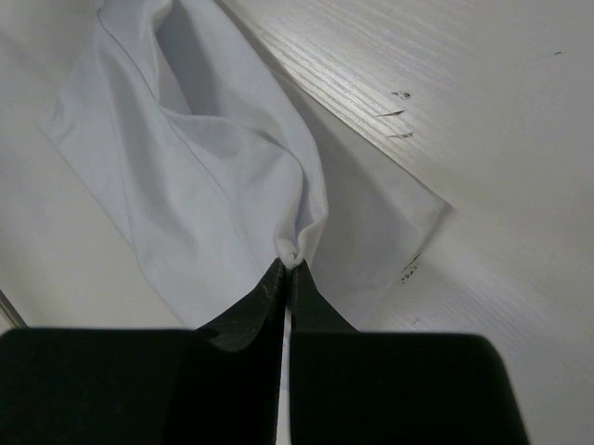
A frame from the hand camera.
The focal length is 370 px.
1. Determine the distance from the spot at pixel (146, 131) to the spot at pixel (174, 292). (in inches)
about 4.9 in
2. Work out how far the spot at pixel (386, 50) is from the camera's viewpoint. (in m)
about 0.204 m
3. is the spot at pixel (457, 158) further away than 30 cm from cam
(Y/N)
N
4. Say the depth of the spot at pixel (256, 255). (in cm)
about 22.8 cm
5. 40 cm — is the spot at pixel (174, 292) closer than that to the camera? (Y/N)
Y
